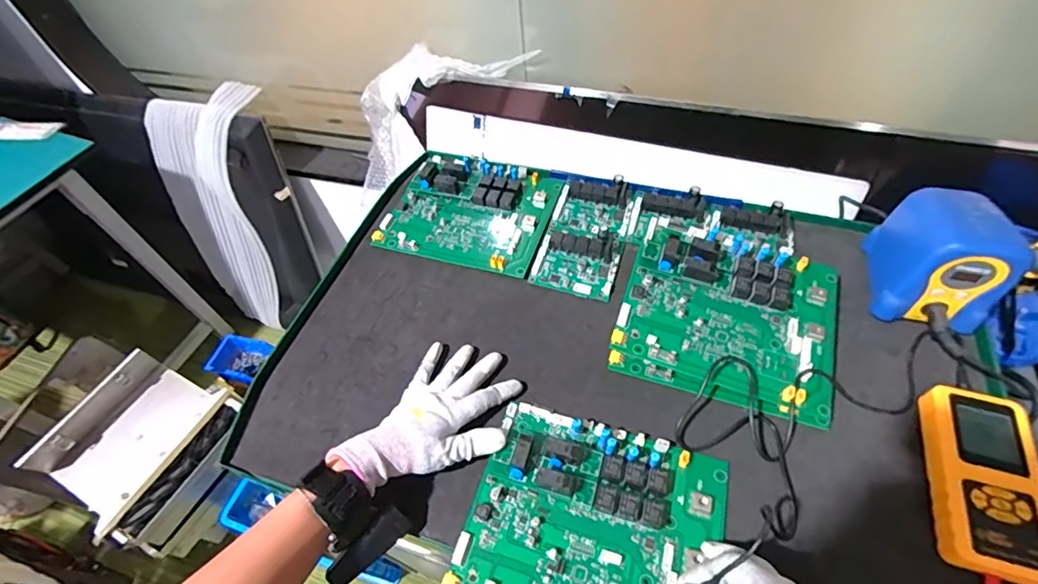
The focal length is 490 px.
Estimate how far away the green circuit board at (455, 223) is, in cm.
63.3
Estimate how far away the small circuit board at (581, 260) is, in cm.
57.0
